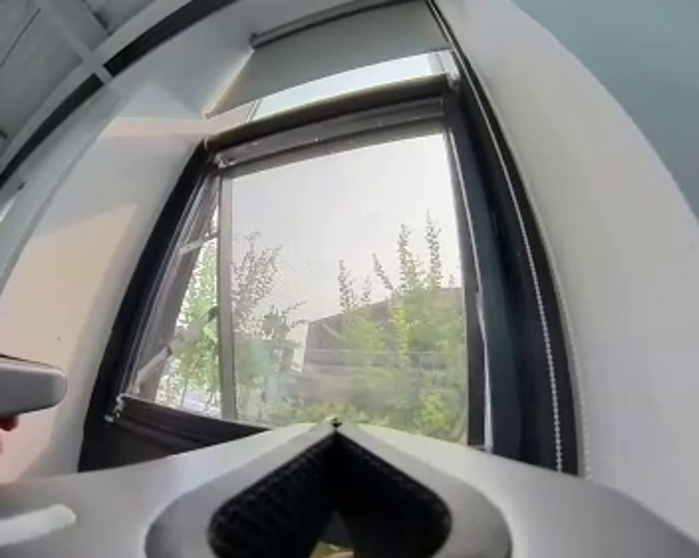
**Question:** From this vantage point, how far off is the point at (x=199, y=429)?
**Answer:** 41.2cm

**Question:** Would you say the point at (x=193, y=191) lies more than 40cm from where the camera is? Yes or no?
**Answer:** yes

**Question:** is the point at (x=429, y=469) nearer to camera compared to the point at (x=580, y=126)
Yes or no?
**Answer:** yes

